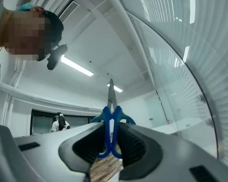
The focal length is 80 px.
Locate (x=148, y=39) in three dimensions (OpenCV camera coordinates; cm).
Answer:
(38.9, -57.1, 69.8)

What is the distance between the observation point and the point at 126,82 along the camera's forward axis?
4.788 metres

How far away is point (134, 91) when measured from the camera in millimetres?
4996

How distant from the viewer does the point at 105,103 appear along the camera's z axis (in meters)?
5.164

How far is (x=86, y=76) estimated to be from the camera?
136.02 inches

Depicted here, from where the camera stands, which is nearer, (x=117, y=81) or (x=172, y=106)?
(x=172, y=106)

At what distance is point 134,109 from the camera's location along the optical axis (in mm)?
4703

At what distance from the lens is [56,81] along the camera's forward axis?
273.1cm

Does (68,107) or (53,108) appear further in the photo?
(68,107)

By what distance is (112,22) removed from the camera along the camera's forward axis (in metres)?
1.673

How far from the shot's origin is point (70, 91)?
10.586ft

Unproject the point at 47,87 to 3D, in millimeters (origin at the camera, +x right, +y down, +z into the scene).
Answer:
(-2543, -102, 2347)

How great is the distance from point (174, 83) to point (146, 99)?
4187 mm

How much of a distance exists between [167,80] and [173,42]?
587 mm

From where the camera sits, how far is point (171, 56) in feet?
1.265

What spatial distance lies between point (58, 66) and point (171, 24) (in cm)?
342.9

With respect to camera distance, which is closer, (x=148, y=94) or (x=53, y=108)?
(x=53, y=108)

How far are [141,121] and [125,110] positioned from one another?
120.3 cm

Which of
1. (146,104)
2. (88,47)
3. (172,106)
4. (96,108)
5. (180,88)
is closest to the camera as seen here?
(180,88)

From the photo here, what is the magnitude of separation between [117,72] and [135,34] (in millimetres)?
2689

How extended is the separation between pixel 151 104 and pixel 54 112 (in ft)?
15.798

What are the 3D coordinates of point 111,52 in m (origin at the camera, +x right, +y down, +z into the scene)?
(-0.084, -1.423, 2.639)

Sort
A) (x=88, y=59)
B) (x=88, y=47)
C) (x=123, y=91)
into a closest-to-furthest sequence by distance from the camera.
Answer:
1. (x=88, y=47)
2. (x=88, y=59)
3. (x=123, y=91)
